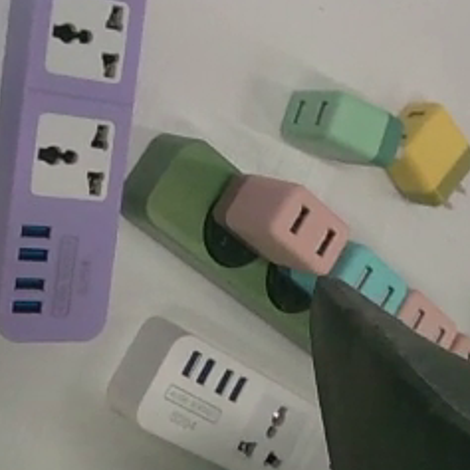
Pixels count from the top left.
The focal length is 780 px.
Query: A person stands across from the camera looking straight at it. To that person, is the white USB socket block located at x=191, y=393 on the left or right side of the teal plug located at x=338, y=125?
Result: right
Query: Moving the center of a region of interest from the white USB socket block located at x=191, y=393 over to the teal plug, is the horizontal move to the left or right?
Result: right
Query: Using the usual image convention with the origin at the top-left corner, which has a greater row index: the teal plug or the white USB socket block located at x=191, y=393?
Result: the white USB socket block
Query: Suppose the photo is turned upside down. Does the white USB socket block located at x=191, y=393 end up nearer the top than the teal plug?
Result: yes
